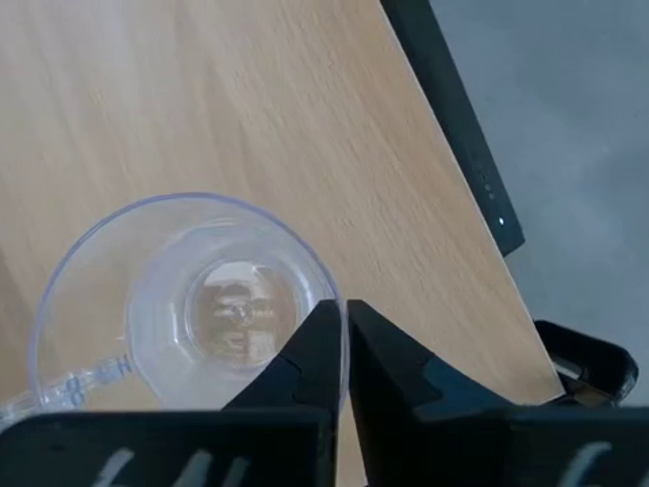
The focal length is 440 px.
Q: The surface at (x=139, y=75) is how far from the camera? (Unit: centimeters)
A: 18.8cm
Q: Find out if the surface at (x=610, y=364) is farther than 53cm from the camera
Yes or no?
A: No
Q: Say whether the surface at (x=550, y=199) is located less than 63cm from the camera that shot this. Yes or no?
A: No
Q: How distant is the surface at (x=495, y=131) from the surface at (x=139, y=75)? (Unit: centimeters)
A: 112.1cm
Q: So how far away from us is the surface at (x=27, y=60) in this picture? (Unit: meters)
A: 0.187m
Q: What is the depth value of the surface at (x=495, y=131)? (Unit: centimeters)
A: 115.5cm
